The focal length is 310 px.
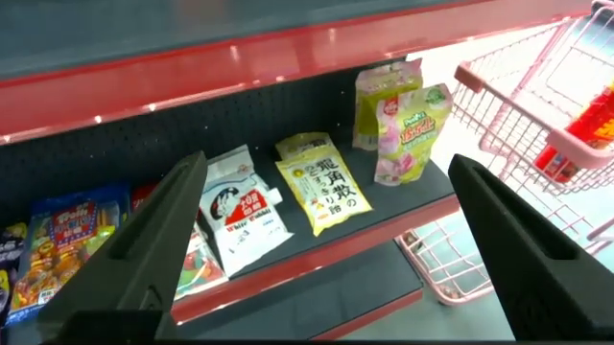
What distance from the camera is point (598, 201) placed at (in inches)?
54.06

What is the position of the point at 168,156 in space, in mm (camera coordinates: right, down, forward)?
(-280, -45, 654)

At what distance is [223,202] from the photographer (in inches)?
23.12

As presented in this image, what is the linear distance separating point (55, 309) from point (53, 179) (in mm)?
667

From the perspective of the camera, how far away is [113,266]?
75 mm

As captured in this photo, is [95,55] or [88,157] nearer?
[95,55]

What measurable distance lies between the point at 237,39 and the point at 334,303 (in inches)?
32.05

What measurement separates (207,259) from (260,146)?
0.297 m

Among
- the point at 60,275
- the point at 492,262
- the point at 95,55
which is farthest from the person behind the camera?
the point at 60,275

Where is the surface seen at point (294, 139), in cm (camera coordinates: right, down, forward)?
(-2.3, -9.2, 74.7)

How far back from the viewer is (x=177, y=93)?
0.808 ft

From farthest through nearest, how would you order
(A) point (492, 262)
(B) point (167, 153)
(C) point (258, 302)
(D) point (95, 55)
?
1. (C) point (258, 302)
2. (B) point (167, 153)
3. (D) point (95, 55)
4. (A) point (492, 262)

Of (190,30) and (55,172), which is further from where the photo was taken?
(55,172)

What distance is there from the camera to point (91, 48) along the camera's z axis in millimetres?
235

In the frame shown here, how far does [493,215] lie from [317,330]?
2.821ft

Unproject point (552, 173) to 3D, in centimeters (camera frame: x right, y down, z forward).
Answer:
(45.0, -0.9, 56.4)

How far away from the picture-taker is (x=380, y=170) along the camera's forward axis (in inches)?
25.87

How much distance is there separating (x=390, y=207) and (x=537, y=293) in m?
0.577

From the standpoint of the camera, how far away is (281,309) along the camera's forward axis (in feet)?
2.911

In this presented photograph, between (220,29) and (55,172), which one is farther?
(55,172)

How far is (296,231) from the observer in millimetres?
598

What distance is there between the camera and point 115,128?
0.569m

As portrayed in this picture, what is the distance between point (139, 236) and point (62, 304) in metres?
0.024
